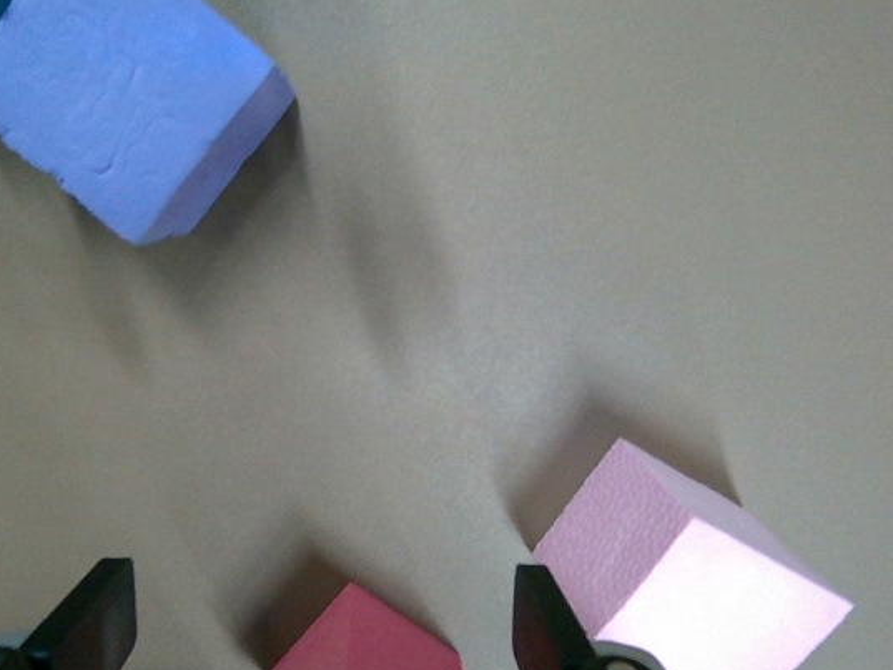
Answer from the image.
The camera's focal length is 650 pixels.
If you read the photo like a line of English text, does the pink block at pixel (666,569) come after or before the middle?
after
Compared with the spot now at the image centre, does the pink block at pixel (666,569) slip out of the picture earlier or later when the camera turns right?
later
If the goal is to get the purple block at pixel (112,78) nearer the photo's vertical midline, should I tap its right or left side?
left
